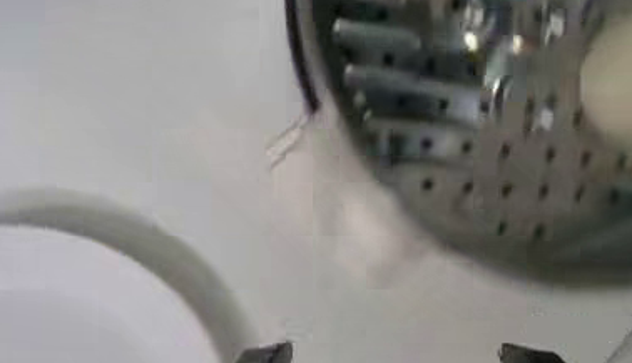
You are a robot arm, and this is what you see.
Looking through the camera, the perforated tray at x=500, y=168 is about 32.5 cm away.
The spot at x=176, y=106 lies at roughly 44.8 cm from the camera.
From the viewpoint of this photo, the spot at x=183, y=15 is 44.8 cm away.
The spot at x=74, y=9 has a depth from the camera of 44.1 cm.
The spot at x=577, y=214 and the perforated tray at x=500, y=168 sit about 5.8 cm from each other.
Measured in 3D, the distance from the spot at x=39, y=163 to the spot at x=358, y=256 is 25.4 cm.
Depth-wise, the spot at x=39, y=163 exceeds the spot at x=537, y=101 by 11.3 cm.
